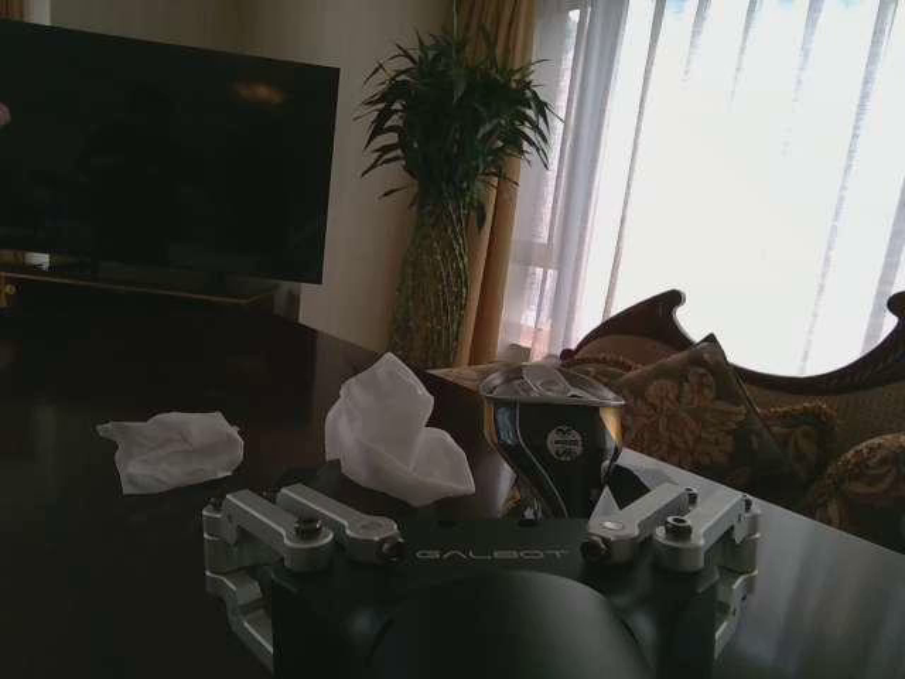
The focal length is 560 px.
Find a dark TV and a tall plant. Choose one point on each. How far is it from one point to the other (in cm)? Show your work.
Dark TV: at (170, 150), depth ≈ 229.2 cm
Tall plant: at (444, 170), depth ≈ 208.2 cm
Gap in the image plane ≈ 115.9 cm
Depth gap = 229.2 − 208.2 = 21.0 cm
Straight-line distance = √(gap in the image plane² + depth gap²) = √(115.9² + 21.0²) = 117.8 cm
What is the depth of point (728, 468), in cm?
117.6
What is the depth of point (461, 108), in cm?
195.7
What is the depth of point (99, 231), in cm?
233.2
